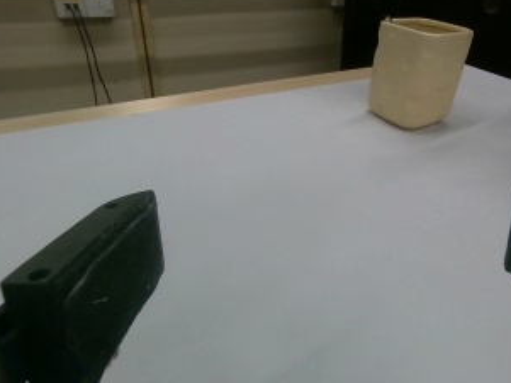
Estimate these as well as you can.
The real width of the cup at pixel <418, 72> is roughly 100 millimeters.
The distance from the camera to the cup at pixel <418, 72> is 386 millimeters.
